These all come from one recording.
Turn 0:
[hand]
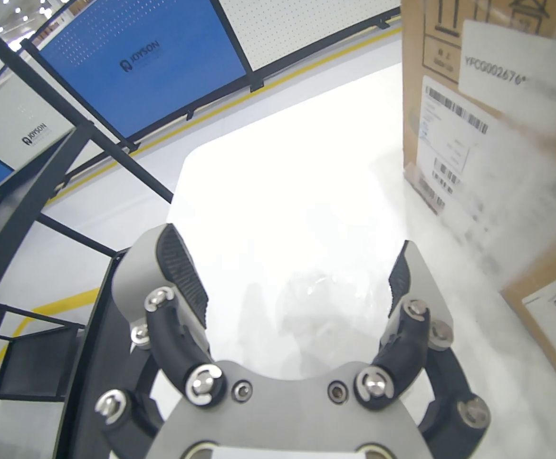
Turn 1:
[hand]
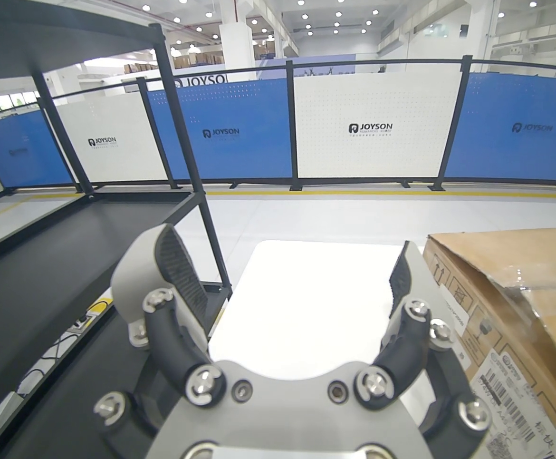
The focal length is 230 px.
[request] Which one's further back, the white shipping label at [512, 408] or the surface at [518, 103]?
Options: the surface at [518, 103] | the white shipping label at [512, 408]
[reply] the surface at [518, 103]
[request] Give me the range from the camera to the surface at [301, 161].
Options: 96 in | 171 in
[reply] 96 in
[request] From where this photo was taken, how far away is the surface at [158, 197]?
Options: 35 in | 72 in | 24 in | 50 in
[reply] 24 in
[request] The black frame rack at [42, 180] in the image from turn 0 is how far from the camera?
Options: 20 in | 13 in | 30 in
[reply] 13 in
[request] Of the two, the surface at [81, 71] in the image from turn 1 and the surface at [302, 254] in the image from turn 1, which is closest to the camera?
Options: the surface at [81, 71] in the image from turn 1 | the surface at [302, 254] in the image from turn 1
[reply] the surface at [302, 254] in the image from turn 1
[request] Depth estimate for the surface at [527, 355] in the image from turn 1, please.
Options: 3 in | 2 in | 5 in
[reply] 5 in
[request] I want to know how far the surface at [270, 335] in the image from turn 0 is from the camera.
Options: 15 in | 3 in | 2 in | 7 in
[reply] 7 in
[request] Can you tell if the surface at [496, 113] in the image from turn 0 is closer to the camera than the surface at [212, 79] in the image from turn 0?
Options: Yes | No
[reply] Yes
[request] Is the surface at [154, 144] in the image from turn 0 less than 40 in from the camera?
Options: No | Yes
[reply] No
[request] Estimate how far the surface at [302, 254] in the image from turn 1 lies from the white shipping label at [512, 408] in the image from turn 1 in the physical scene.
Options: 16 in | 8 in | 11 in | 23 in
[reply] 16 in
